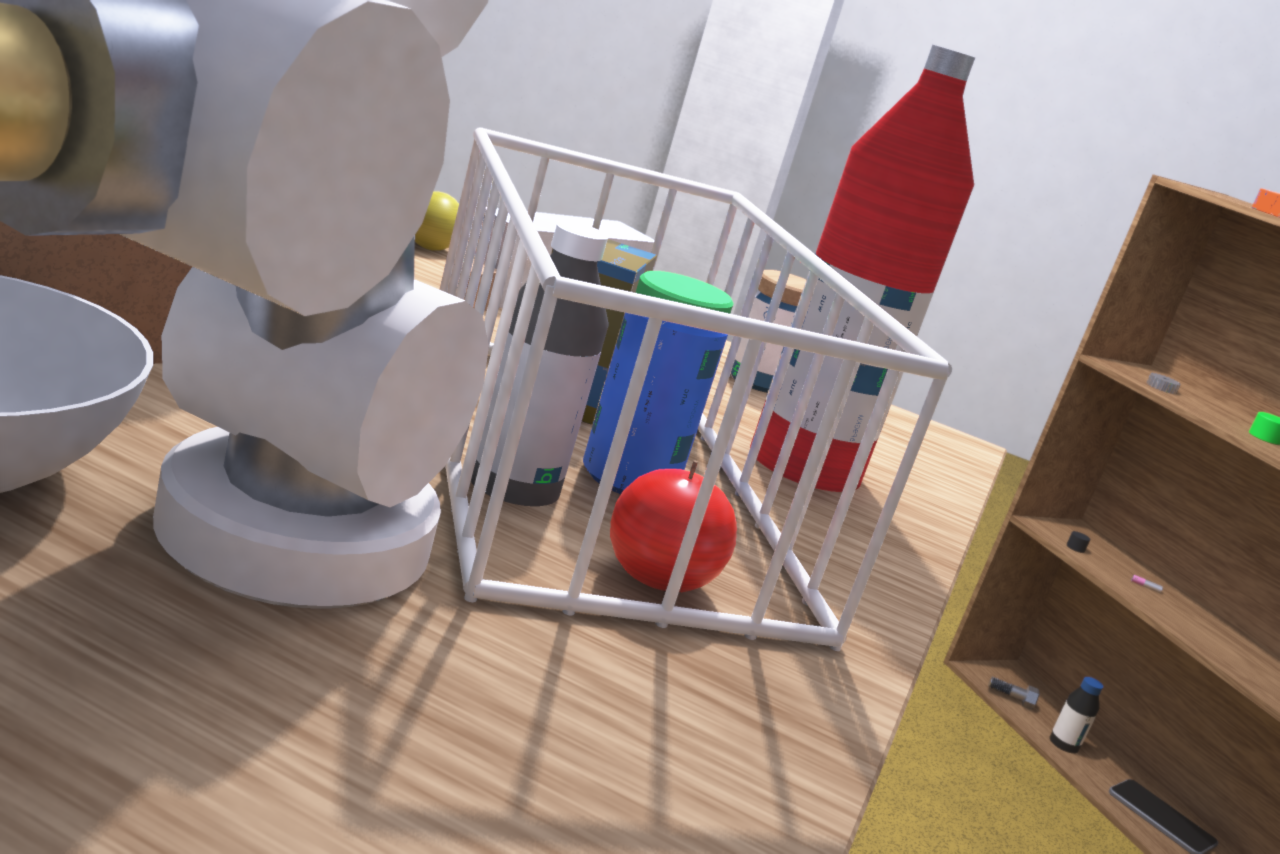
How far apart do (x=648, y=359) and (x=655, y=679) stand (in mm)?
152

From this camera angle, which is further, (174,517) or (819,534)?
(819,534)

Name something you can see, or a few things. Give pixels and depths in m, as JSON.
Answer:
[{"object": "bottle", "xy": [881, 256], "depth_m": 0.815}]

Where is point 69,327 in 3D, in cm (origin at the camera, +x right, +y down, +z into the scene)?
(-30.0, -5.2, 63.6)

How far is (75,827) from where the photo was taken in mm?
394

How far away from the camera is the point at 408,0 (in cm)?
42.3

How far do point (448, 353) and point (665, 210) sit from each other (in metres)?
0.406

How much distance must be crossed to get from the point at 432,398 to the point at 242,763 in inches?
7.22

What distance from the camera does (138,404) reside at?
692 millimetres

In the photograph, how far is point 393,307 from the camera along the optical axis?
1.717ft

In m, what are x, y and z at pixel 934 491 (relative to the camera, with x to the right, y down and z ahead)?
(0.229, 0.050, 0.941)

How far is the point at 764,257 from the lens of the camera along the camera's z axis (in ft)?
2.797

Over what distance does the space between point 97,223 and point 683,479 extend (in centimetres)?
36.0

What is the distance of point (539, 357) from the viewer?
55.0 cm

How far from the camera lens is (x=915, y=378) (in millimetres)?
3388

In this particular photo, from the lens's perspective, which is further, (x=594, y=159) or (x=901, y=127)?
(x=594, y=159)

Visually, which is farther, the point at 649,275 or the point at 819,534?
the point at 819,534

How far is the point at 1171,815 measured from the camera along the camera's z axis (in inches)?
69.99
